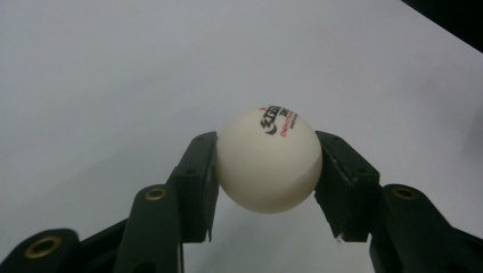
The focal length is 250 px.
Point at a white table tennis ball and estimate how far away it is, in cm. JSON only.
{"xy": [269, 150], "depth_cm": 6.8}
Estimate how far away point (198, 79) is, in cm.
21.7
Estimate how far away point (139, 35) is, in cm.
22.7
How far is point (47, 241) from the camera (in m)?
0.055
